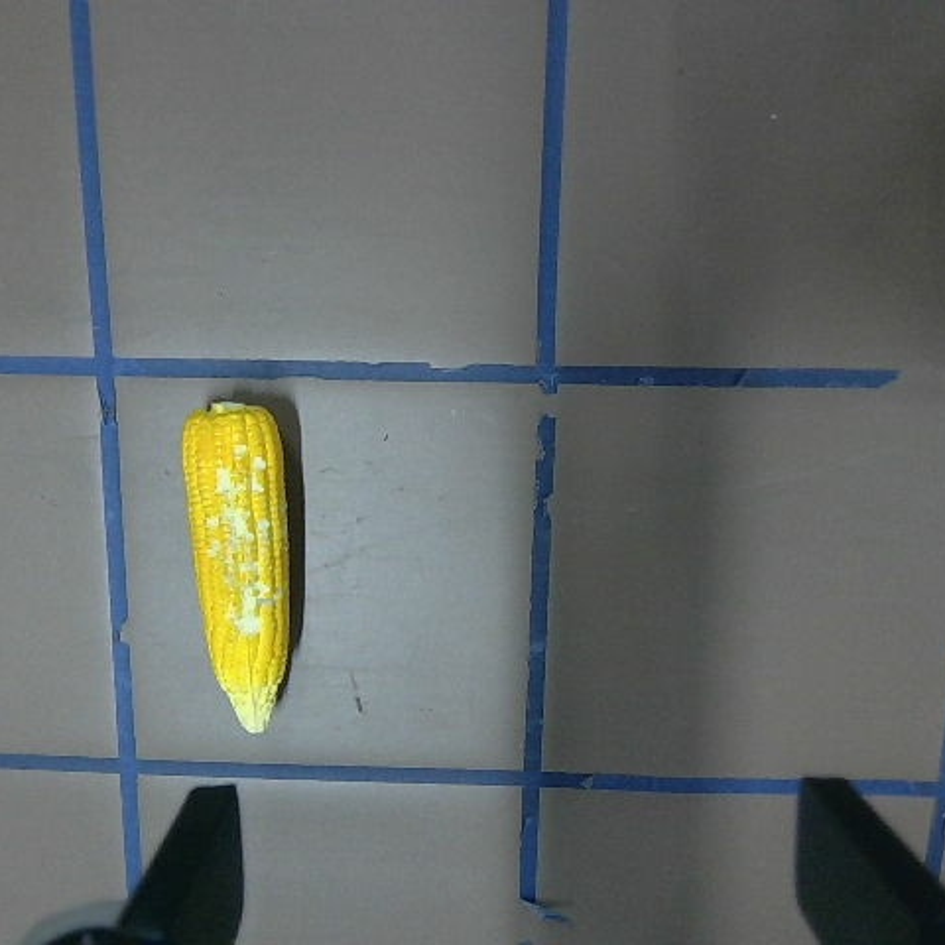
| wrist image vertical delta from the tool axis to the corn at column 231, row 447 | Up: 38 millimetres |
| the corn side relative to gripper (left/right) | Left |
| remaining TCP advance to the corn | 297 millimetres |
